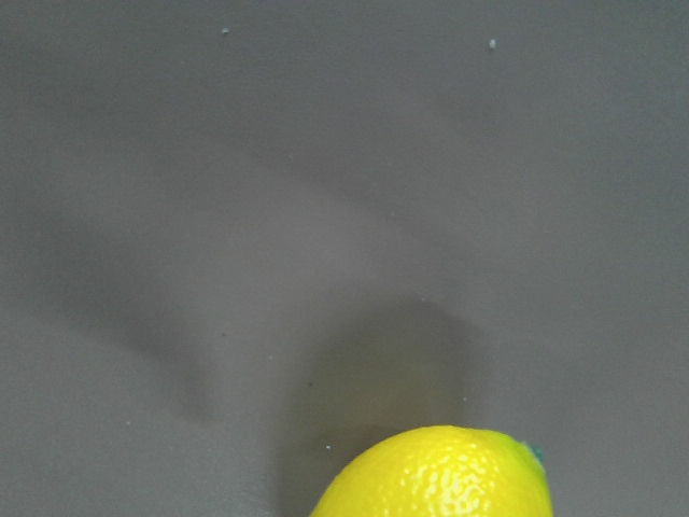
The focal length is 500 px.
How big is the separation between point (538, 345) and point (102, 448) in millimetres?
159

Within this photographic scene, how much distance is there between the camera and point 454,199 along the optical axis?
176mm

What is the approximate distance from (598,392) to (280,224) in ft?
0.481

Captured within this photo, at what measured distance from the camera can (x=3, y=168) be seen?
0.141 meters

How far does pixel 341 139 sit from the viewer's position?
0.535 feet

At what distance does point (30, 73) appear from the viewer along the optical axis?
13.9 cm

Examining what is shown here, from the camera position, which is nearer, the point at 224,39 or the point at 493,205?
the point at 224,39

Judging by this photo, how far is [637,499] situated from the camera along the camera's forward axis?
0.219m

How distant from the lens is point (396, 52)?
0.163 metres

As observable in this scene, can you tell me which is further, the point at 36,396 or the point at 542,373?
the point at 542,373

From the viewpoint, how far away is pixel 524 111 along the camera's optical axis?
17.6cm

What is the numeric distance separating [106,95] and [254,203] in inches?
2.05

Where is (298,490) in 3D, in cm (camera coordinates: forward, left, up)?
(18.0, 1.7, -8.2)

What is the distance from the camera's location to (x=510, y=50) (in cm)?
17.2

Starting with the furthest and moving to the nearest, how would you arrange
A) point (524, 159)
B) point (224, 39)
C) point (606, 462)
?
1. point (606, 462)
2. point (524, 159)
3. point (224, 39)

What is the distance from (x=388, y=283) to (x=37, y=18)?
0.131m

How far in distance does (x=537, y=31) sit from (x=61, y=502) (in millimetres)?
223

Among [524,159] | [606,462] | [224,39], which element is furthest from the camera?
[606,462]

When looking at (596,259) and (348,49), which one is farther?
(596,259)

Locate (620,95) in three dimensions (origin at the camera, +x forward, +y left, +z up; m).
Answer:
(0.184, -0.102, 0.061)

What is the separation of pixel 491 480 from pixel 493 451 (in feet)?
0.033

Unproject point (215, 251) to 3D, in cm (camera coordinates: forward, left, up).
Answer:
(15.9, 4.1, 0.3)

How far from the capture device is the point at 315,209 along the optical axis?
0.541 ft
